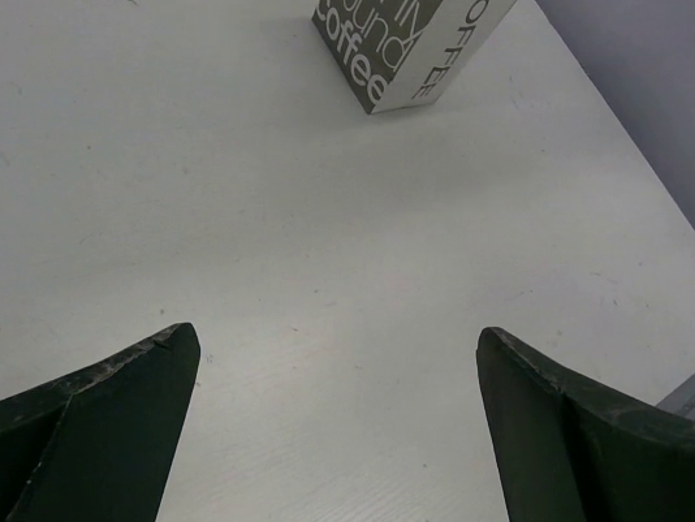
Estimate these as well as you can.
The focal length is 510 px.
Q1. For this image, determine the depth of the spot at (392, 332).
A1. Looks like 411 millimetres.

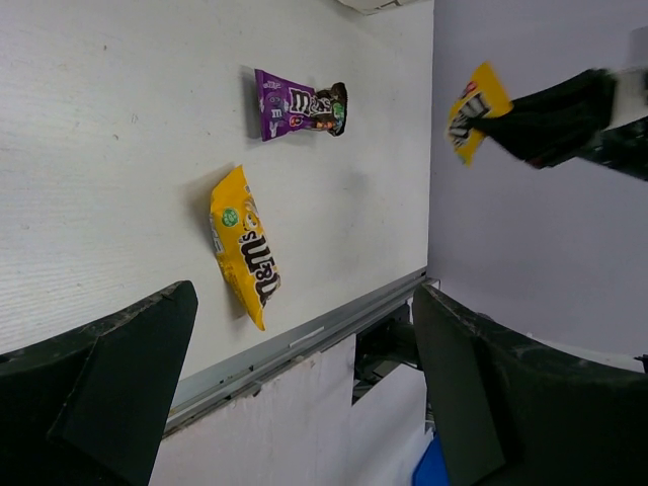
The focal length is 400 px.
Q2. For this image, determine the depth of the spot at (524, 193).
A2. Looks like 770 millimetres.

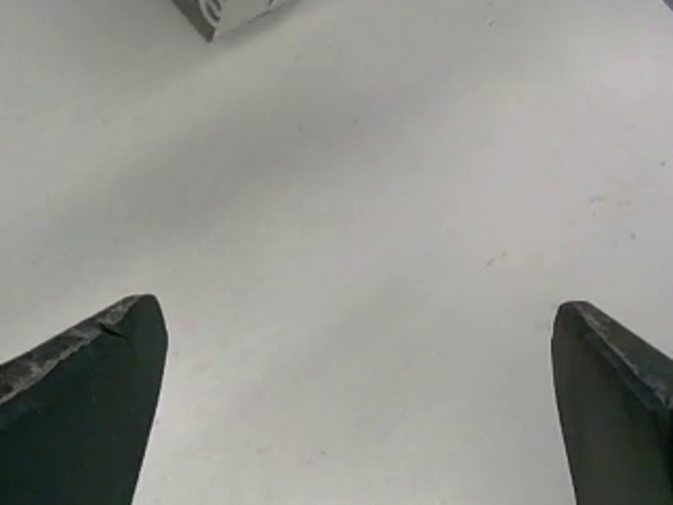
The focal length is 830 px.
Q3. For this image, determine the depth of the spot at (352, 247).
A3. Looks like 504 millimetres.

